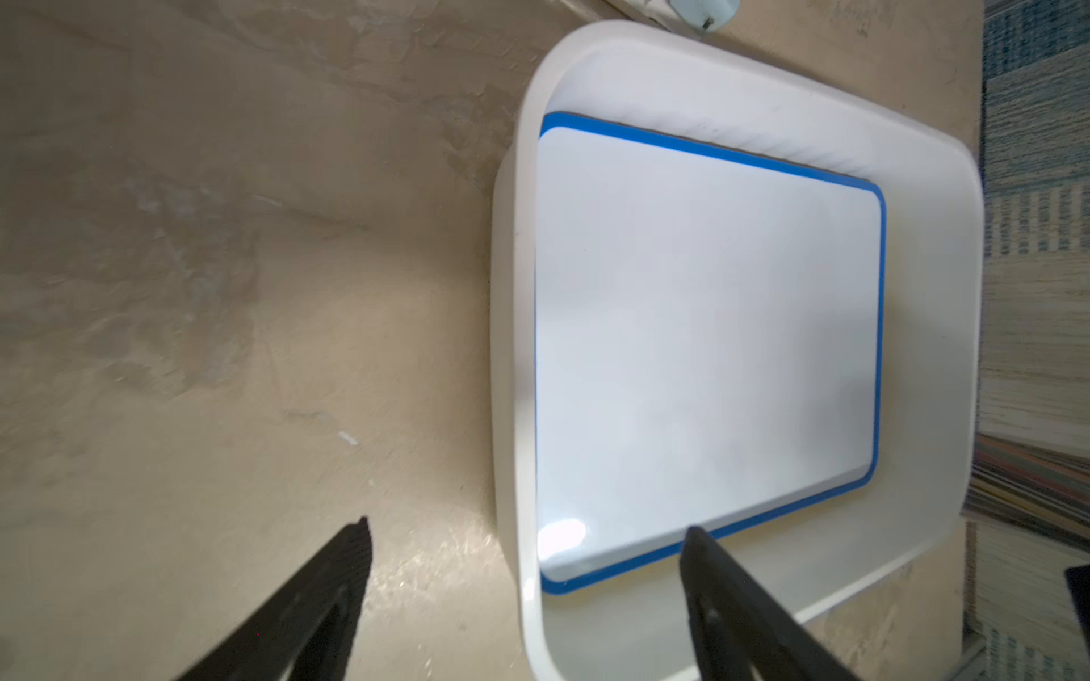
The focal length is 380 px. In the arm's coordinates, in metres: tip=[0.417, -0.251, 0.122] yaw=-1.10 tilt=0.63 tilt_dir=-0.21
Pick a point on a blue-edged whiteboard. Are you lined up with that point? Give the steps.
Blue-edged whiteboard: at (701, 331)
Spot straight below the gripper: (443, 442)
Offset right in the picture: about 0.148 m
Offset up in the picture: about 0.050 m
Picture right, in the arm's axes = (cos(yaw), sin(yaw)) = (cos(-1.10), sin(-1.10)) = (0.454, -0.891)
Picture up, in the arm's axes = (-sin(yaw), cos(yaw)) = (0.891, 0.454)
Move = offset right * picture right + offset up * picture up = 0.148 * (0.454, -0.891) + 0.050 * (0.891, 0.454) = (0.112, -0.109) m
New position = tip + move = (0.417, -0.251) + (0.112, -0.109) = (0.529, -0.360) m
Distance to move = sqrt(0.112^2 + (-0.109)^2) = 0.156 m
Lined up (within 0.02 m)? 0.156 >= 0.02, so no
